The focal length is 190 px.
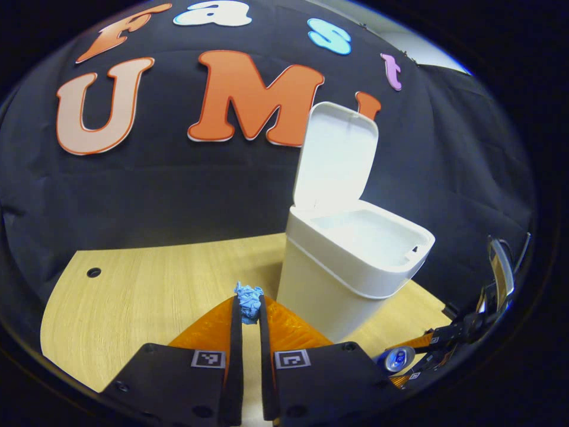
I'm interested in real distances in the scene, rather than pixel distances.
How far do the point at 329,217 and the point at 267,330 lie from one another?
0.258 meters

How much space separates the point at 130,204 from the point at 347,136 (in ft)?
1.805

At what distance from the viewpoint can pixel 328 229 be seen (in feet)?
1.116

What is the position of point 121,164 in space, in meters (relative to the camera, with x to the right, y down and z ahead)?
(-0.393, -0.146, 0.324)

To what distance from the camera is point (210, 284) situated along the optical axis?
43.3 cm

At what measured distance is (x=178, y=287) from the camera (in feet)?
1.279

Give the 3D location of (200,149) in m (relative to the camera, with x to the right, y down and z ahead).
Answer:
(-0.204, -0.185, 0.416)

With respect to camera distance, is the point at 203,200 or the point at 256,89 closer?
the point at 256,89

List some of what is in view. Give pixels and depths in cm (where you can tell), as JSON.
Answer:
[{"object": "white bin", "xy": [343, 279], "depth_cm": 19.6}, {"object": "can", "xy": [398, 359]}, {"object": "small blue crumpled paper", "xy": [248, 298], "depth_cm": 12.0}]

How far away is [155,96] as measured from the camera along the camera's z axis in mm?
280

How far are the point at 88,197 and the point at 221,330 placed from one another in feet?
1.833

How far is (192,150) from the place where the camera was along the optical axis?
40.8 cm

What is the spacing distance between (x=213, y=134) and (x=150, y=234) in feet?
1.263

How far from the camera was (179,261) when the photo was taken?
1.579ft

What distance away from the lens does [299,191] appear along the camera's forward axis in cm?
29.0

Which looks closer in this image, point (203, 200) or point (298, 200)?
point (298, 200)

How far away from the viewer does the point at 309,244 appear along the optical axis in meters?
0.247
